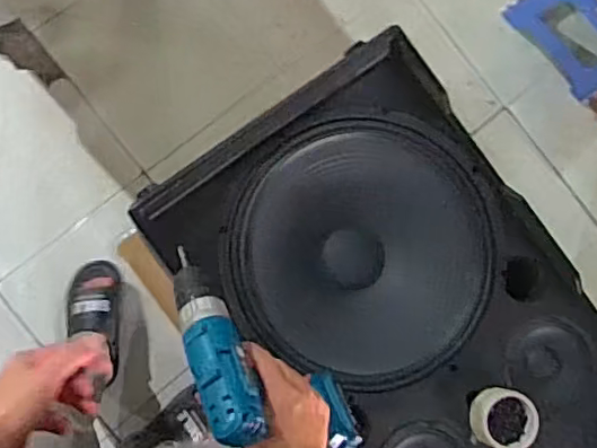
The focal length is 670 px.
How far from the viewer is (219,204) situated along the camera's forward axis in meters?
1.000

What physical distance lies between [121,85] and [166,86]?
0.103 m

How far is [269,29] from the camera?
1.489 meters

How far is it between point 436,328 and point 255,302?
0.296m

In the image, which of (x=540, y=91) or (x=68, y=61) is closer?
(x=68, y=61)

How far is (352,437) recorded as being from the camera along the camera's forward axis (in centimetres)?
67.1

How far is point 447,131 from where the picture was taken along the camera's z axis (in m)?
1.074

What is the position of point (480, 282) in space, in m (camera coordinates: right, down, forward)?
(0.287, 0.093, 1.057)

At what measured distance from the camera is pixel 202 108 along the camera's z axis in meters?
1.483

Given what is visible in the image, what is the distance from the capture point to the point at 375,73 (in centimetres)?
108.6

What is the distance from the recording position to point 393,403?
105.8 centimetres

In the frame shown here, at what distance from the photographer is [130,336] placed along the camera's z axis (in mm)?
1446

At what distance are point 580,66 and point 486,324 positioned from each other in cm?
87.4

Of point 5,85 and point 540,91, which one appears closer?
point 5,85

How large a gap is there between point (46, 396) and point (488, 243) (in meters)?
0.728

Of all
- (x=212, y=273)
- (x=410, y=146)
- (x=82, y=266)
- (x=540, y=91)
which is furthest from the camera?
(x=540, y=91)

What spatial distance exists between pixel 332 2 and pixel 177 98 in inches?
19.76

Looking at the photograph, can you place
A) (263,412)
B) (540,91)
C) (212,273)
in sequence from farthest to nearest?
(540,91), (212,273), (263,412)

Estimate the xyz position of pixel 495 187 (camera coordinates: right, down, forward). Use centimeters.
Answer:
(31.6, -5.8, 107.4)

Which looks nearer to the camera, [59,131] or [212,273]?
[212,273]

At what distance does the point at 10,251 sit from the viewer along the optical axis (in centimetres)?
142.6

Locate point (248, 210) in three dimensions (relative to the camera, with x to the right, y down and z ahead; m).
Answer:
(-0.075, -0.020, 1.011)

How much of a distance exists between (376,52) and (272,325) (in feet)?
1.527
